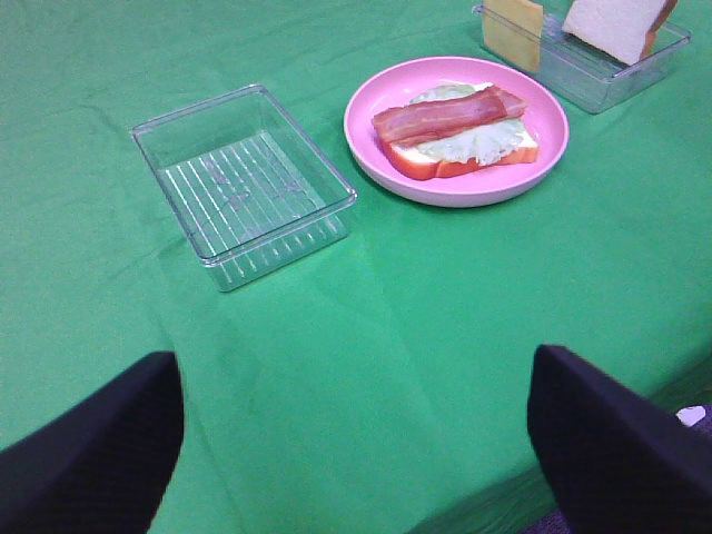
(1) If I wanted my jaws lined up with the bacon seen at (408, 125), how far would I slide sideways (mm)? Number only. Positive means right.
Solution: +58
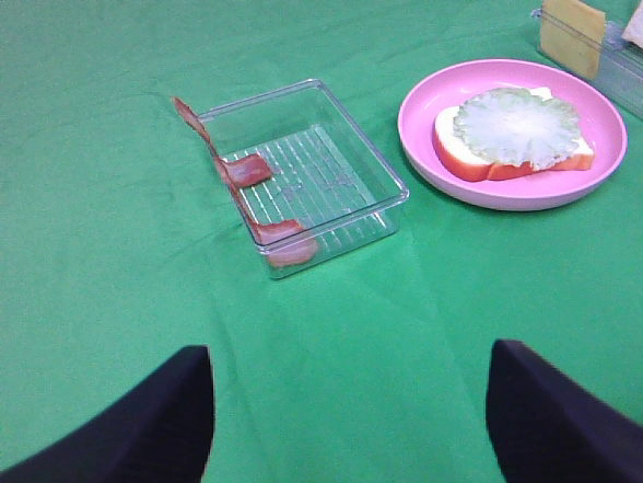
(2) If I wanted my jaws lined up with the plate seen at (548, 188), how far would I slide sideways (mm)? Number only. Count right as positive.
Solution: +187
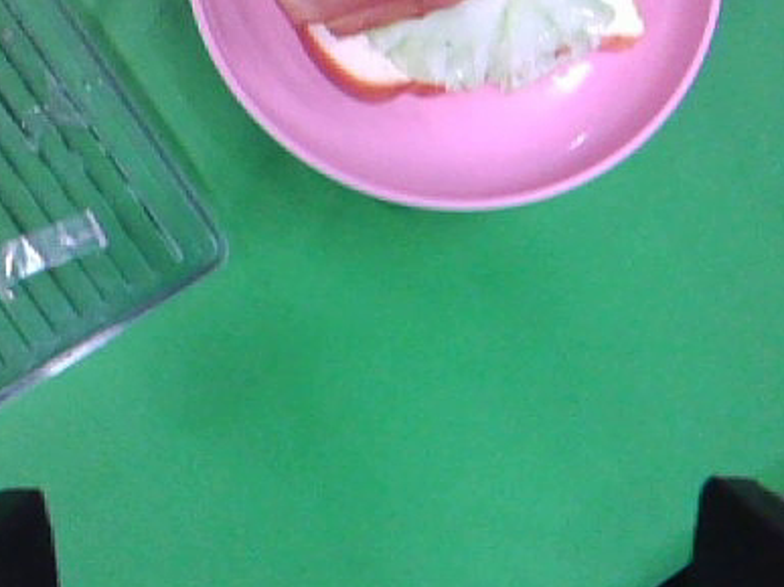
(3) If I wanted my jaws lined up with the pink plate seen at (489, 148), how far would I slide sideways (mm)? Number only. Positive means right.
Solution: +52
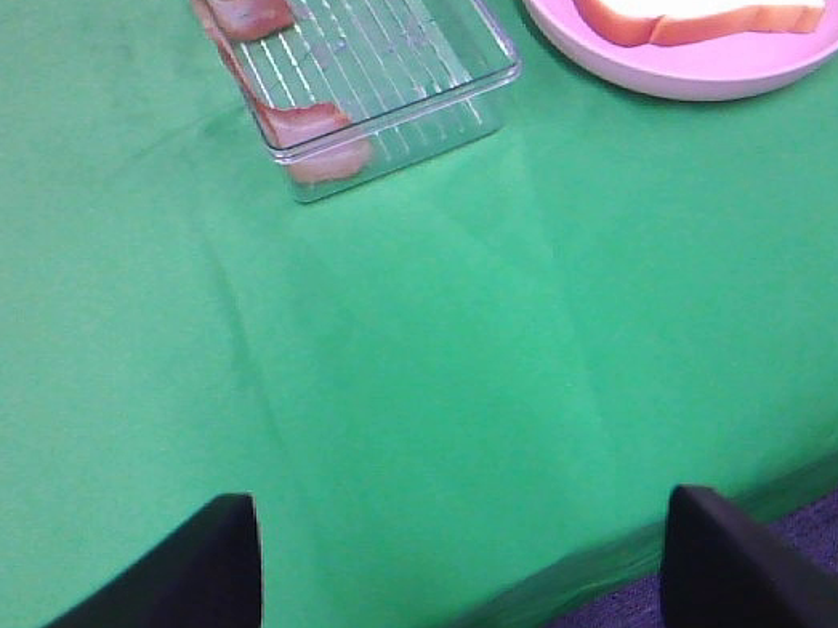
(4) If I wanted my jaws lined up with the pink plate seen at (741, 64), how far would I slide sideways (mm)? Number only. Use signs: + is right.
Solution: +165
